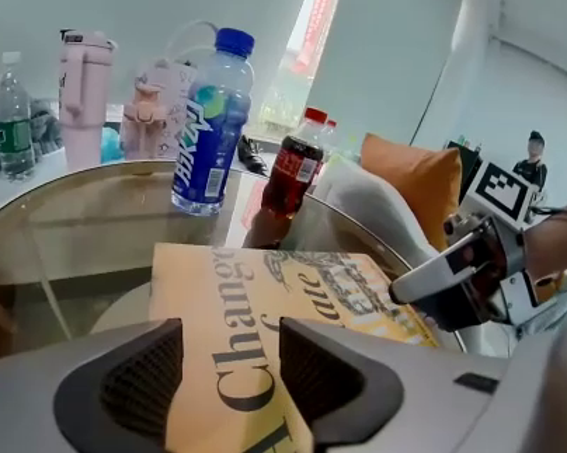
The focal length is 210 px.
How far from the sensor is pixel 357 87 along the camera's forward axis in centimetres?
92.6

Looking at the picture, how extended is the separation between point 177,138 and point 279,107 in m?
0.513

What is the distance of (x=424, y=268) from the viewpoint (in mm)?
185

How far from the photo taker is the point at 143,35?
0.336m

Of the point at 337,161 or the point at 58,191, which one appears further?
the point at 337,161

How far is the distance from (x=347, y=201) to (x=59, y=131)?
2.319ft

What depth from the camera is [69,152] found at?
250mm

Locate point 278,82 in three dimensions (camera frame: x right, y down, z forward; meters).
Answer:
(0.002, -0.566, 0.734)

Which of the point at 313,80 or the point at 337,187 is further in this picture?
the point at 313,80

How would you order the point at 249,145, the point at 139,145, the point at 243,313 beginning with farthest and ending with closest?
the point at 249,145
the point at 139,145
the point at 243,313

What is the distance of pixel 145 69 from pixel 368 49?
3.276 ft

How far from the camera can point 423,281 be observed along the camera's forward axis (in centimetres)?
18.4

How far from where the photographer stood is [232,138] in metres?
0.207

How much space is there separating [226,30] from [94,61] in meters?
0.249

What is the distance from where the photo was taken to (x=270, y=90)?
73.6 centimetres

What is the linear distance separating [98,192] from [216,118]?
0.665 ft

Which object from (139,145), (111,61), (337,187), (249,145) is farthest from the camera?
(249,145)

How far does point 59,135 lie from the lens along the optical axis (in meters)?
0.296

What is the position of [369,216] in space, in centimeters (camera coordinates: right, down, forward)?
(17.8, -1.9, 43.7)

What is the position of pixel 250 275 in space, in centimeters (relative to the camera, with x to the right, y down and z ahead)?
(-2.4, 3.8, 15.8)

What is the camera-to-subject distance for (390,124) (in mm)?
1391

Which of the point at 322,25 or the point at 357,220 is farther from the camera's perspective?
the point at 322,25

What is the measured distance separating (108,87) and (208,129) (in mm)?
277
